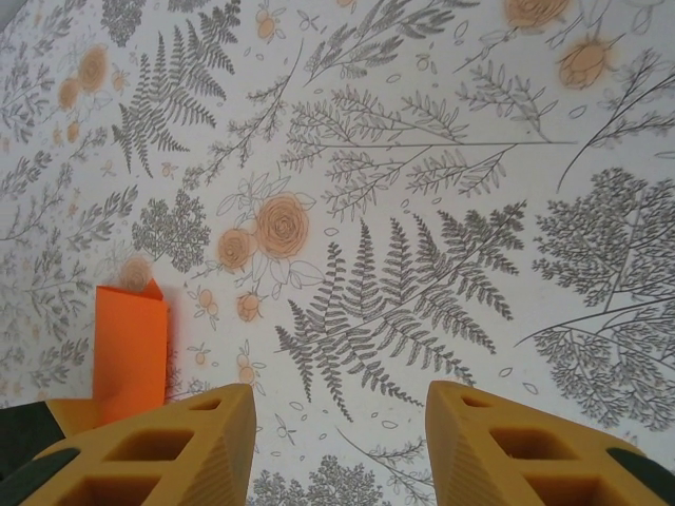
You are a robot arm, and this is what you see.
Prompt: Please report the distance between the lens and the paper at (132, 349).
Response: 31 cm

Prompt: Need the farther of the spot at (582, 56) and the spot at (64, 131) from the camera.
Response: the spot at (64, 131)

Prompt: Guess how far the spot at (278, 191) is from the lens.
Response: 26 cm

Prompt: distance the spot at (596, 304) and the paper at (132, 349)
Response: 30 cm

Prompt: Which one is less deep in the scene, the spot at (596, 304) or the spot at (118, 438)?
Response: the spot at (118, 438)

